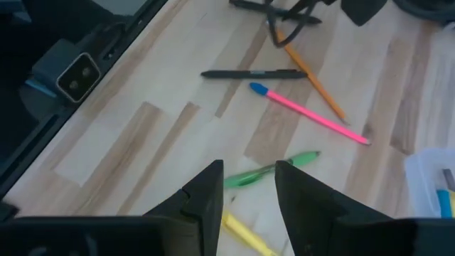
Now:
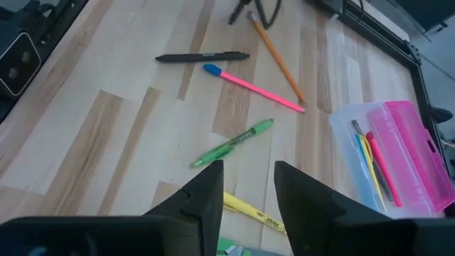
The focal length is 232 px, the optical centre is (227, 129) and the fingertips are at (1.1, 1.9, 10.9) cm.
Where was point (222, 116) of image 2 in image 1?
[259, 140]
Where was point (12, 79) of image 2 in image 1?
[73, 89]
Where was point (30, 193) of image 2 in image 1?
[72, 184]
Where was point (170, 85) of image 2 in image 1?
[211, 101]
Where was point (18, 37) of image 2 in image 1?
[78, 56]
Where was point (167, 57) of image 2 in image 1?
[212, 73]
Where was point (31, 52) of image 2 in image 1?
[91, 67]
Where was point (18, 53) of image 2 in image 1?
[79, 69]
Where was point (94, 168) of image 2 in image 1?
[123, 173]
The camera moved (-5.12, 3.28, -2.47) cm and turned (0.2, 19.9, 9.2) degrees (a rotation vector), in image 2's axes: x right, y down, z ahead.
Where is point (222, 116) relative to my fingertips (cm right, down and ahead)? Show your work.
Same point in image 1: (259, 140)
Lens distortion: small
With the camera's turn undone = (259, 140) rotated by (-0.2, -19.9, -9.2) degrees = (179, 142)
Disparity in x = 179 - 222 = -43 px
Pixels from centre = 179 - 227 = -48 px
Depth = (focal length × move right - pixels from centre × move ahead) / disparity = (232 × (-5.12) - (-48) × (-2.47)) / (-43) = (-1187.84 - 118.56) / (-43) = -1306.4 / (-43) = 30.4 cm
Right of the camera = (x - centre x) × depth / focal length = (222 - 227) × 30.4 / 232 = -0.7 cm
Down from the camera = (y - centre y) × depth / focal length = (116 - 129) × 30.4 / 232 = -1.7 cm
Offset = (right, down, depth) - fingertips = (-0.7, -1.7, 30.4) - (1.1, 1.9, 10.9) = (-1.8, -3.6, 19.5) cm
Between the fingers? no
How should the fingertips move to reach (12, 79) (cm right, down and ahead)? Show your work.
Same point in image 1: (73, 89)
Lens distortion: small
With the camera's turn undone = (73, 89) rotated by (-0.2, -19.9, -9.2) degrees = (-93, 117)
Disparity in x = -93 - 12 = -105 px
Pixels from centre = -93 - 227 = -320 px
Depth = (focal length × move right - pixels from centre × move ahead) / disparity = (232 × (-5.12) - (-320) × (-2.47)) / (-105) = (-1187.84 - 790.4) / (-105) = -1978.24 / (-105) = 18.8 cm
Right of the camera ≈ -17.6 cm
Down from the camera ≈ -4.2 cm
Offset = (right, down, depth) - fingertips = (-17.6, -4.2, 18.8) - (1.1, 1.9, 10.9) = (-18.7, -6.1, 7.9) cm
Between the fingers? no
